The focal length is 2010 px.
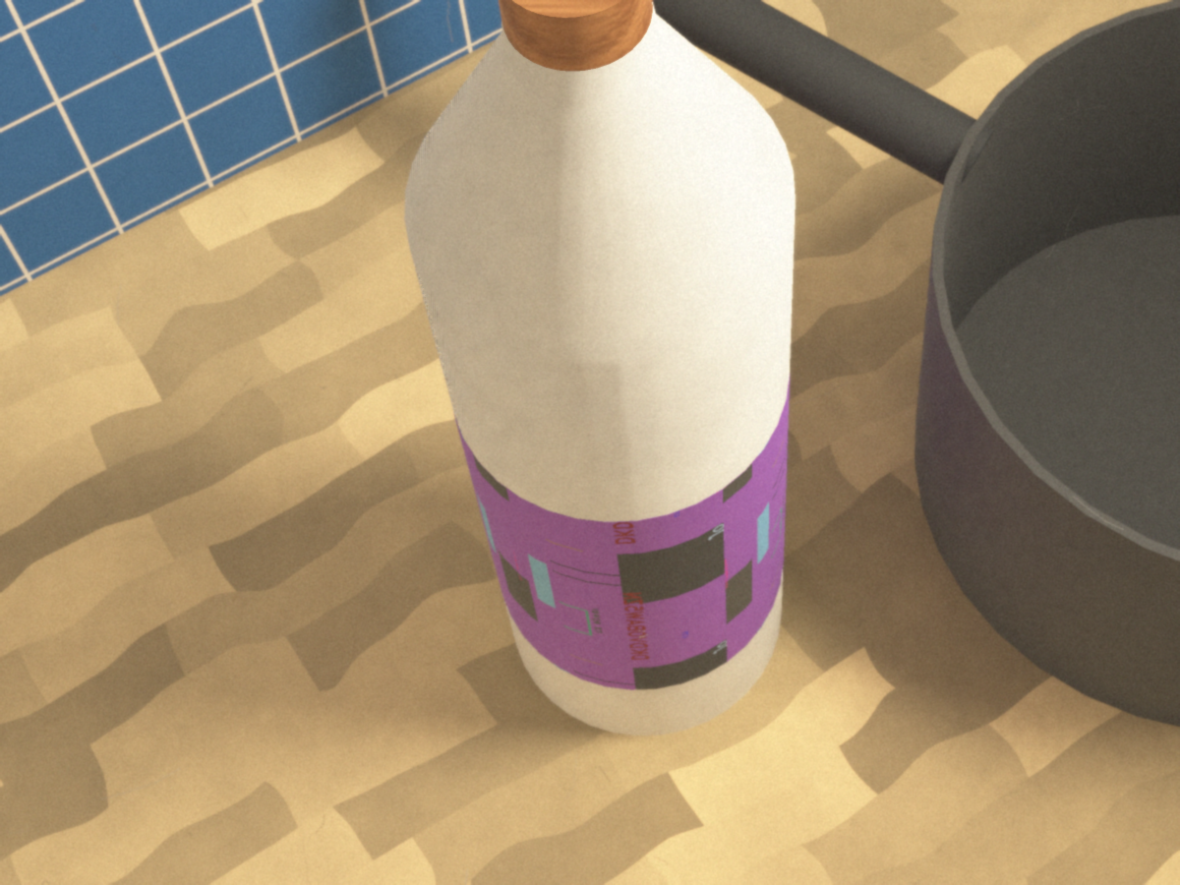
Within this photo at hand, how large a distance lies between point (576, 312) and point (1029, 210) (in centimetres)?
29.7

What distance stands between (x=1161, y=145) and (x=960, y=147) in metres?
0.115

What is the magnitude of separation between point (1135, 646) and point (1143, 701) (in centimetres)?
3.9

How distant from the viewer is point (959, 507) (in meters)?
0.613

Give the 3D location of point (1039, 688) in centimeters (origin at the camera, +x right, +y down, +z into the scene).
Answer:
(14.2, 7.8, 63.3)

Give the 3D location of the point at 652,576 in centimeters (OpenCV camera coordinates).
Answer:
(1.6, 3.5, 52.9)

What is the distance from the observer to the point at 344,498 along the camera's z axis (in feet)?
2.239

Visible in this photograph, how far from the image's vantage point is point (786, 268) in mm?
452

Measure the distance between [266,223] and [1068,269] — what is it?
0.289 metres

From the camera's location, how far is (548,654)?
0.601 m

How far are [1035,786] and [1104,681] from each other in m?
0.038

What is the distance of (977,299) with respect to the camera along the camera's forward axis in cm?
69.6

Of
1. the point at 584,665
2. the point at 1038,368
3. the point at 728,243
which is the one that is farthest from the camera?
the point at 1038,368

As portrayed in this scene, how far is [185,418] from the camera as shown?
70.2 cm

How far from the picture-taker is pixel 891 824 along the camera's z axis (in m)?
0.615

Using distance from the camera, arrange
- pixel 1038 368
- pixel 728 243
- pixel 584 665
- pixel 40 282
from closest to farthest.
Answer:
pixel 728 243 → pixel 584 665 → pixel 1038 368 → pixel 40 282

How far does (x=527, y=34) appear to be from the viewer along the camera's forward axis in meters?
0.384

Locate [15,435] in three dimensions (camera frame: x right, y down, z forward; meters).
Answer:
(-0.201, -0.003, 0.703)

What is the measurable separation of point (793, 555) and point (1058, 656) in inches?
3.65

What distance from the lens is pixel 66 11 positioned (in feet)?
2.112

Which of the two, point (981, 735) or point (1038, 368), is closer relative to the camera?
point (981, 735)

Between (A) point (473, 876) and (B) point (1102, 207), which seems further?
(B) point (1102, 207)
